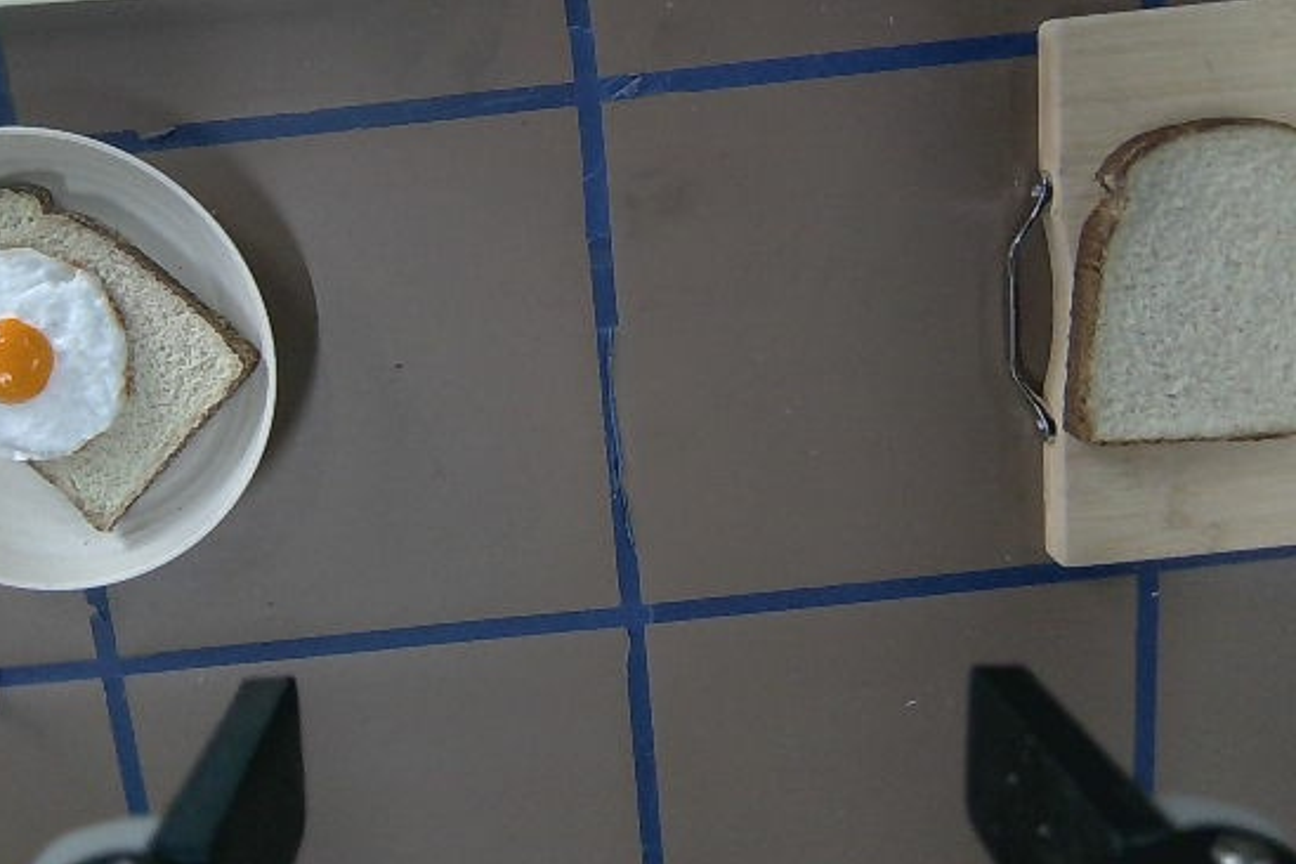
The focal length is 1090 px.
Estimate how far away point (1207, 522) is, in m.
0.483
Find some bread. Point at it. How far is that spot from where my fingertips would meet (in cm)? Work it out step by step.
Where the fingertips would meet: at (628, 703), depth ≈ 16.0 cm
Bread: at (1183, 305), depth ≈ 45.4 cm
Ahead = object depth − fingertip depth = 45.4 − 16.0 = 29.4 cm
Right of the fingertips ≈ 25.2 cm
Down from the fingertips ≈ -5.5 cm
Total distance = √(ahead² + right² + down²) = √(29.4² + 25.2² + (-5.5)²) = 39.1 cm
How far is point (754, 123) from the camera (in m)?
0.461
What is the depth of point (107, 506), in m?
0.471
